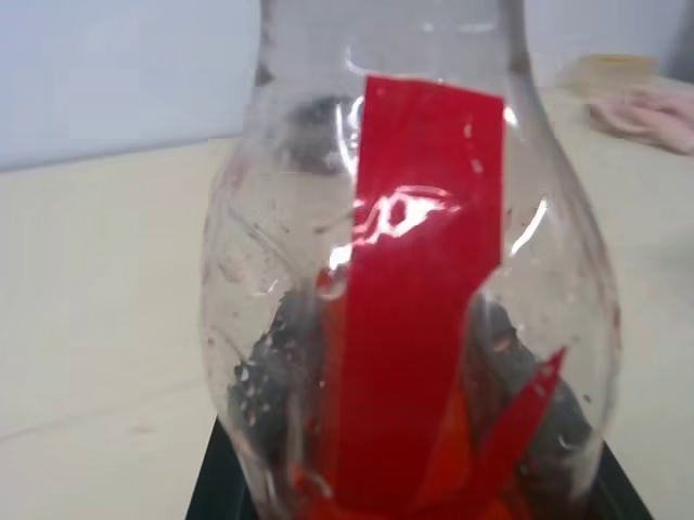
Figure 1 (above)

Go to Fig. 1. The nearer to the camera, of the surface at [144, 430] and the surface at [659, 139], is the surface at [144, 430].
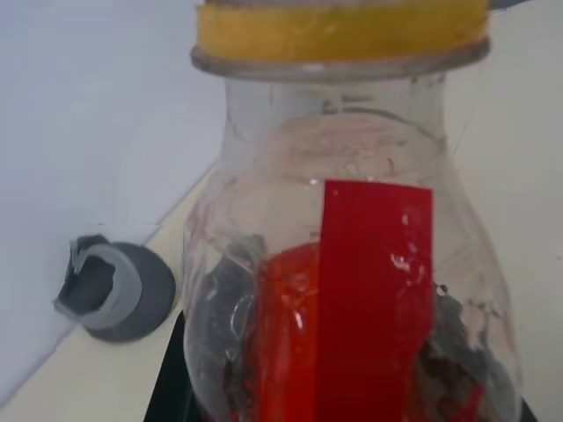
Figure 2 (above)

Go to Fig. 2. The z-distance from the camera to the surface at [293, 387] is 5.8 centimetres.
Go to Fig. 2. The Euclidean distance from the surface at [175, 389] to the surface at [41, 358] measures 53.5 centimetres.
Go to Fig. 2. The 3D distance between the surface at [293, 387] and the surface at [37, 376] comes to 52.1 centimetres.
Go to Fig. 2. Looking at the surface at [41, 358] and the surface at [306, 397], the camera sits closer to the surface at [306, 397].
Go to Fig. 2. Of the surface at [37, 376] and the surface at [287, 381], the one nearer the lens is the surface at [287, 381].
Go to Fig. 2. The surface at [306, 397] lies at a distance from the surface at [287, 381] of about 0.4 centimetres.
